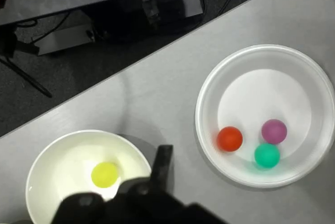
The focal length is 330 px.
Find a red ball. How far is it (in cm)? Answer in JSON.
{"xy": [229, 138], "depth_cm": 50.9}
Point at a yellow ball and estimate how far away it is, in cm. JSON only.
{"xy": [105, 175], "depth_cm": 49.6}
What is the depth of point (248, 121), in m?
0.540
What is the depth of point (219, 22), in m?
0.525
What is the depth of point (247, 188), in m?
0.555
